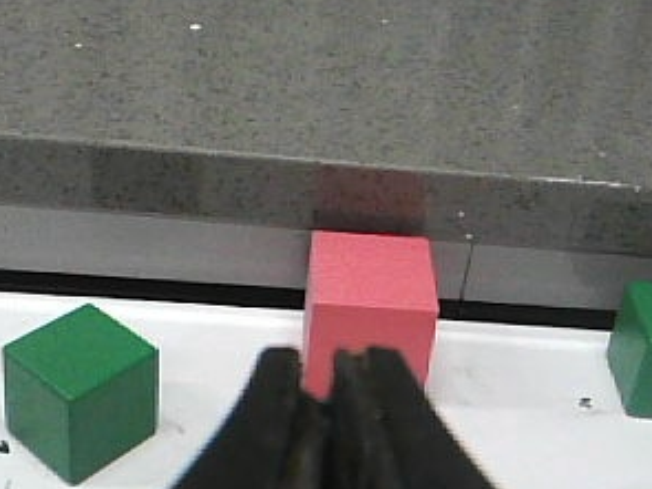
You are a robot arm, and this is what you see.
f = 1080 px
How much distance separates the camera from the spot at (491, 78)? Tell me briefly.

Estimated at 64.1 cm.

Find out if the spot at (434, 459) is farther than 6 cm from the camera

yes

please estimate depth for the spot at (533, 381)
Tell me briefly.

Approximately 56.2 cm.

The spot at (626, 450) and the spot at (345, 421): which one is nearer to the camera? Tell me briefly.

Going with the spot at (345, 421).

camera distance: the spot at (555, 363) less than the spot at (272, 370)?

no

